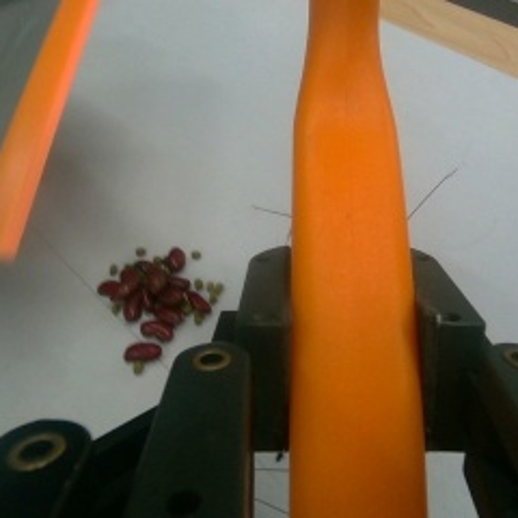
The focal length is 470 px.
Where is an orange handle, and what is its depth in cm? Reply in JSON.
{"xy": [357, 393], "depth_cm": 7.8}
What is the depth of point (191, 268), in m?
0.24
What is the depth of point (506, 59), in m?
0.37
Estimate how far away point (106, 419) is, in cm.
19.4
